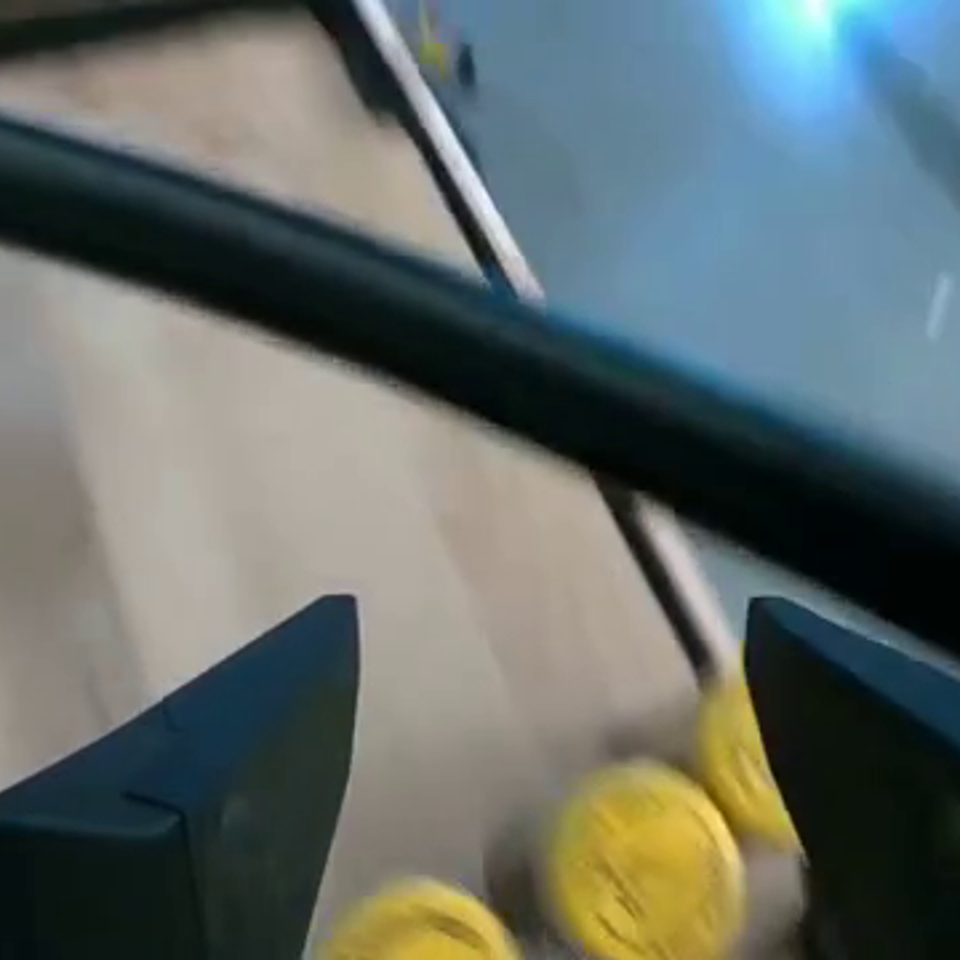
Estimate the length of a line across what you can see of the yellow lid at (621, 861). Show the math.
True size ≈ 4.7 cm
Edges: (550, 861), (740, 861)
Size in the image = 740 - 550 = 190 px
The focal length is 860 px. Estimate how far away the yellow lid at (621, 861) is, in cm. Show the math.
Depth = focal length × true size / size in the image = 860 × 4.7 / 190 = 21.3 cm
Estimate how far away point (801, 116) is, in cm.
183.8
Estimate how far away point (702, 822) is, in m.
0.214
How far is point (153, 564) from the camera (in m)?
0.333
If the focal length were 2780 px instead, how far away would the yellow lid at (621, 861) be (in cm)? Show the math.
Depth = focal length × true size / size in the image = 2780 × 4.7 / 190 = 68.8 cm
